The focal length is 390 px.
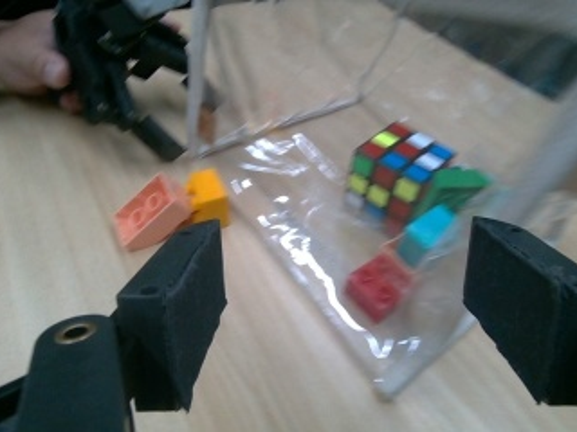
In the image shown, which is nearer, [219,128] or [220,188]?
[220,188]

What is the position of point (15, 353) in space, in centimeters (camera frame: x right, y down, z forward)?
(-14.9, 7.6, 22.3)

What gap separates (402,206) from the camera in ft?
0.903

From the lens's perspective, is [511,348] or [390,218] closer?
[511,348]

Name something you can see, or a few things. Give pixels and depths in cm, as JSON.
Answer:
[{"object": "green brick", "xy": [458, 184], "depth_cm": 25.0}, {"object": "bricks", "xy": [379, 285], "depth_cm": 24.9}]

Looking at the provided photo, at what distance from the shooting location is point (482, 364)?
9.18 inches

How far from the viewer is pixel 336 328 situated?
0.244 meters

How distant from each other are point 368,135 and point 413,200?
13.9cm

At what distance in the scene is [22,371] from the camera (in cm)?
21.6

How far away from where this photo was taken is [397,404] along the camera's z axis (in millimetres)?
215

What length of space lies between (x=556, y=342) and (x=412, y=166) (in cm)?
21.5

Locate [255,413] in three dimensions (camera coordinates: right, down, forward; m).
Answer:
(-0.017, 0.105, 0.209)

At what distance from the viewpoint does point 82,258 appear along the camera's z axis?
268mm

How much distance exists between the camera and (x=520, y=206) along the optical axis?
9.6 centimetres

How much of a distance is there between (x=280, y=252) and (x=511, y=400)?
17.0cm

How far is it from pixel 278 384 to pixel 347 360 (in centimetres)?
4.3

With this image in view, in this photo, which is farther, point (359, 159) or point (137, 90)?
point (137, 90)

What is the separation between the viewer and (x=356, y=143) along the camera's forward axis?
37.8cm
